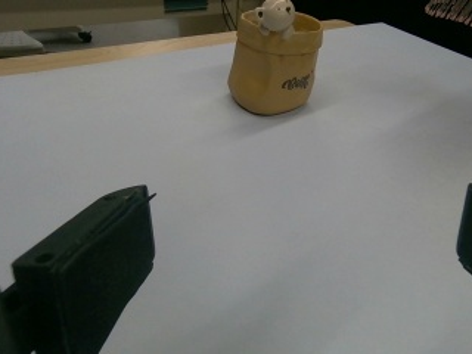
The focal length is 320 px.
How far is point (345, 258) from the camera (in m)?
0.195
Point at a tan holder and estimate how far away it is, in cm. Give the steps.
Position in the image: (272, 71)
Edge pixels: (234, 55), (314, 70)
Apparent span = √((314 − 234)² + (70 − 55)²) = 81 px
Actual span ≈ 7.5 cm
Distance = focal length × actual span / apparent span = 320 × 7.5 / 81 = 29.6 cm
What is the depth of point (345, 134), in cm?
30.2
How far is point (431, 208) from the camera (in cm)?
23.9
